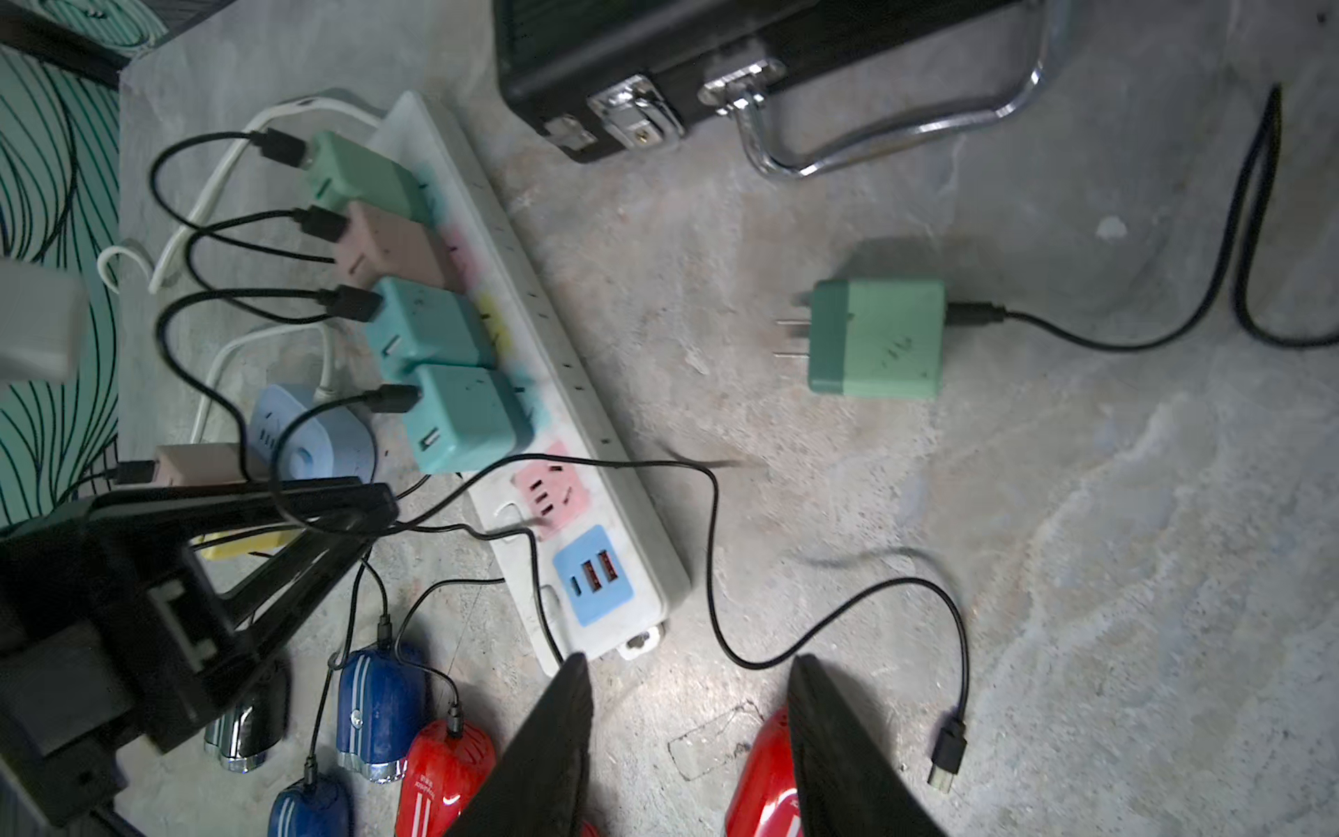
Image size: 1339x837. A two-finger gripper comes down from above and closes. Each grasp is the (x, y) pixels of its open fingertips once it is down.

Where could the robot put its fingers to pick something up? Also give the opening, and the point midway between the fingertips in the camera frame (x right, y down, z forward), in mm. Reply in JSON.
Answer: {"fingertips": [[909, 431], [923, 262]], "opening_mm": 62, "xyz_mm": [92, -24, 186]}

